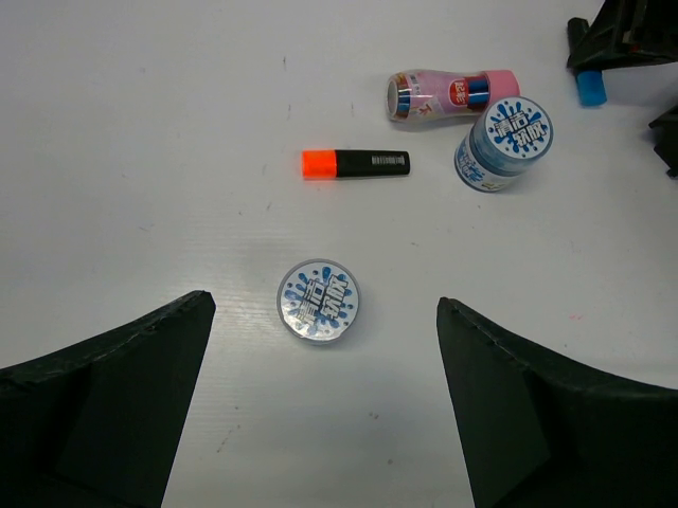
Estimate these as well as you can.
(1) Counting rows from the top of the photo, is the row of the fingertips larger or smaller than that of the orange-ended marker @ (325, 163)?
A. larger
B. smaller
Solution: A. larger
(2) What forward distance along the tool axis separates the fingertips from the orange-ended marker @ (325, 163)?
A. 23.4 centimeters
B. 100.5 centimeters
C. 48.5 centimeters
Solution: A. 23.4 centimeters
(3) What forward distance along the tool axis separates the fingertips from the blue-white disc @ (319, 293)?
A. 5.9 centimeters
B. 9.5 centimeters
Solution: B. 9.5 centimeters
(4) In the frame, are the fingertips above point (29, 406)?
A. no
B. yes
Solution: B. yes
